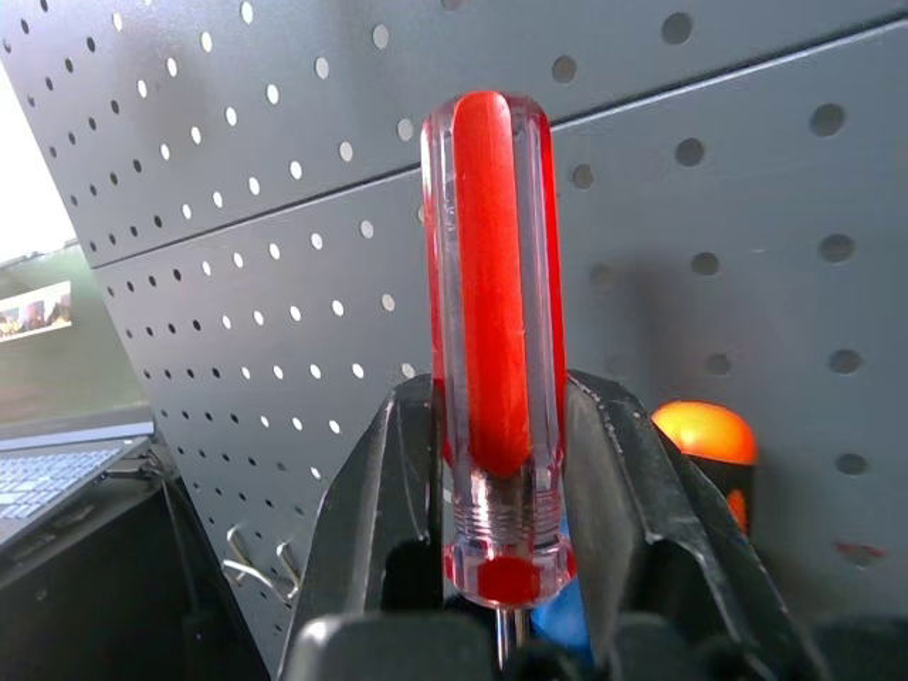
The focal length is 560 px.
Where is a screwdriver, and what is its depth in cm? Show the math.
Location: (500, 375)
Opposite edges: (433, 381), (565, 374)
Span in pixels = √((565 − 433)² + (381 − 374)²) = 132 px
True span ≈ 2.3 cm
Distance from the camera = focal length × true span / span in pixels = 560 × 2.3 / 132 = 9.8 cm
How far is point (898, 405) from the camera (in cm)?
11.1
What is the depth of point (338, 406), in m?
0.226
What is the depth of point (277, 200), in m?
0.203
